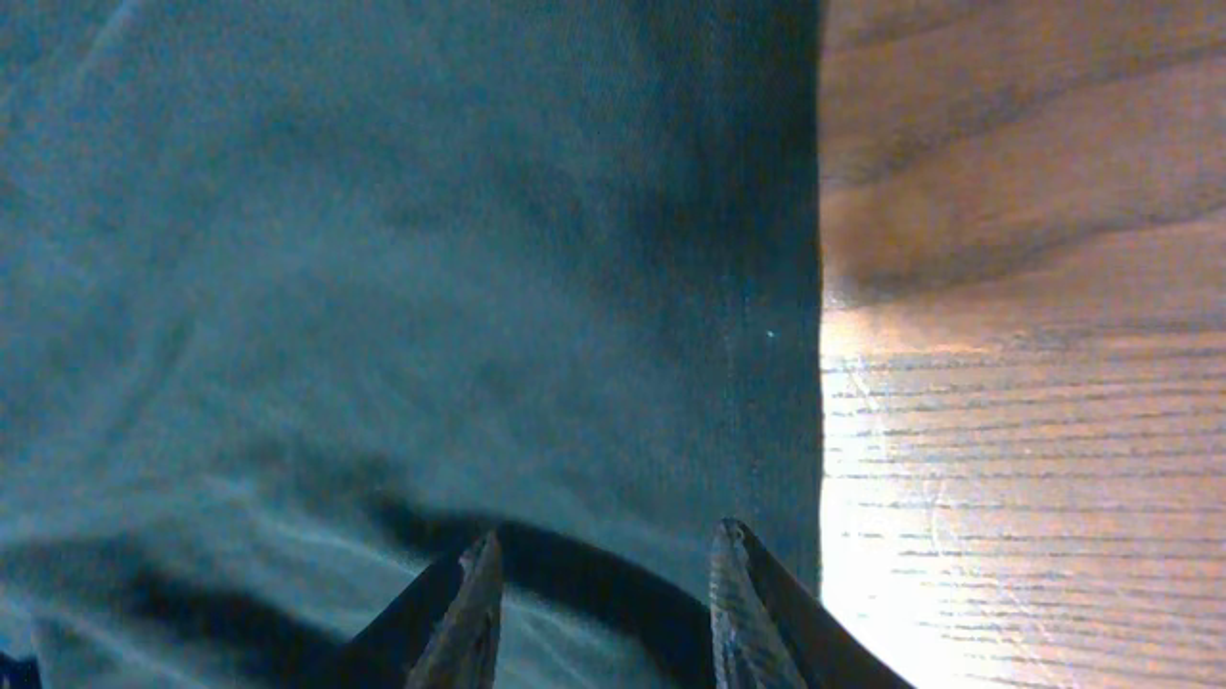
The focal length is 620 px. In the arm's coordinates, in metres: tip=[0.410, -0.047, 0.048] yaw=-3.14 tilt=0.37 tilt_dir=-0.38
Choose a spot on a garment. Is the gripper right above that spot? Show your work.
Garment: pixel (410, 255)
Where the gripper would land: (690, 421)
Error right in the picture: about -0.076 m
Error up in the picture: about 0.035 m
Picture right, in the arm's axes = (cos(yaw), sin(yaw)) = (cos(-3.14), sin(-3.14)) = (-1.000, -0.002)
Picture up, in the arm's axes = (-sin(yaw), cos(yaw)) = (0.002, -1.000)
Move = error right * picture right + error up * picture up = -0.076 * (-1.000, -0.002) + 0.035 * (0.002, -1.000) = (0.076, -0.035) m
New position = tip + move = (0.410, -0.047) + (0.076, -0.035) = (0.486, -0.082) m
Length of the move = sqrt(0.076^2 + (-0.035)^2) = 0.084 m
Lined up (within 0.02 m)? 0.084 >= 0.02, so no
